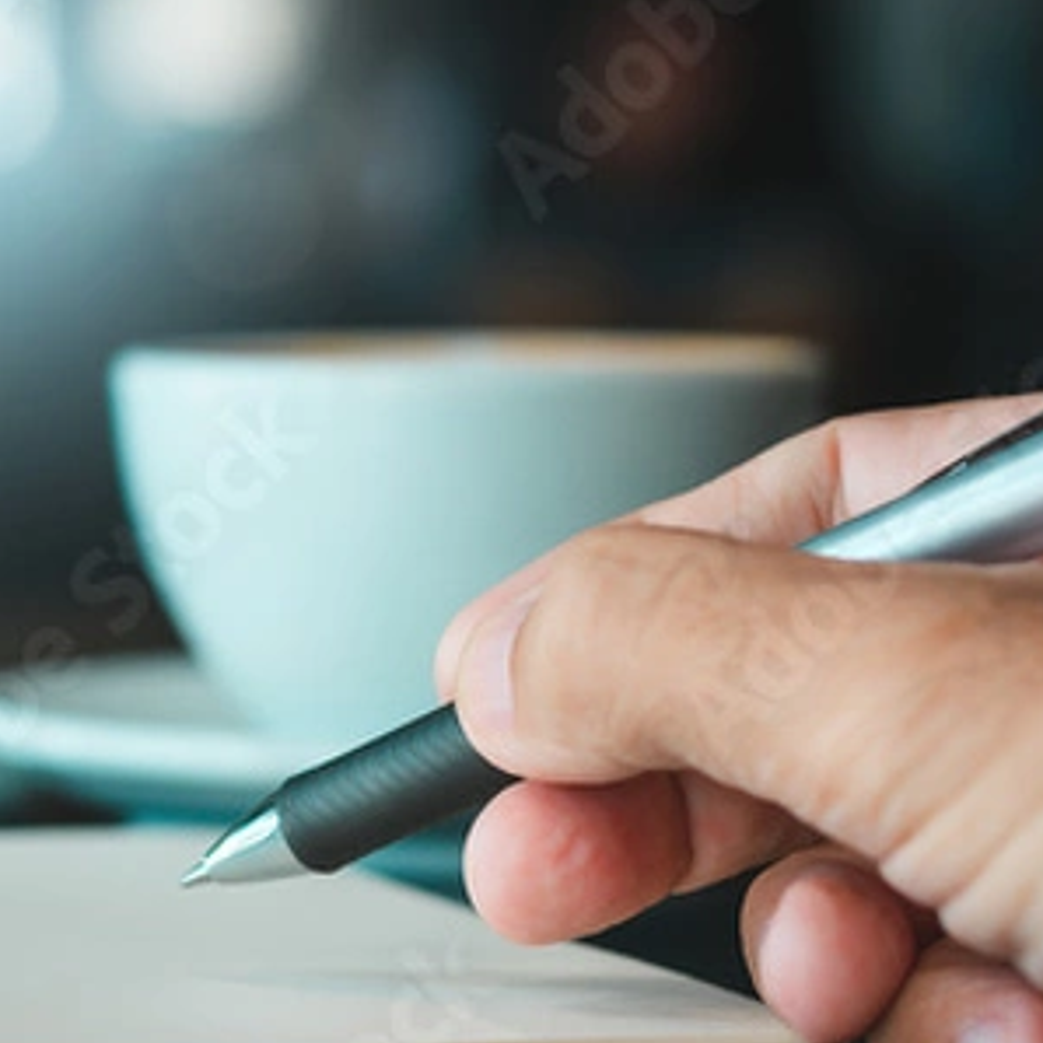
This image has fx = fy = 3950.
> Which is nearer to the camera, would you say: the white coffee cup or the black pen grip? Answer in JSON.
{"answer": "black pen grip"}
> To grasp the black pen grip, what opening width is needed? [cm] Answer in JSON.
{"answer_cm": 1.0}
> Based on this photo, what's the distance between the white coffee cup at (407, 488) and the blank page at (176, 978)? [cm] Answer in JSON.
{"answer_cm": 14.9}
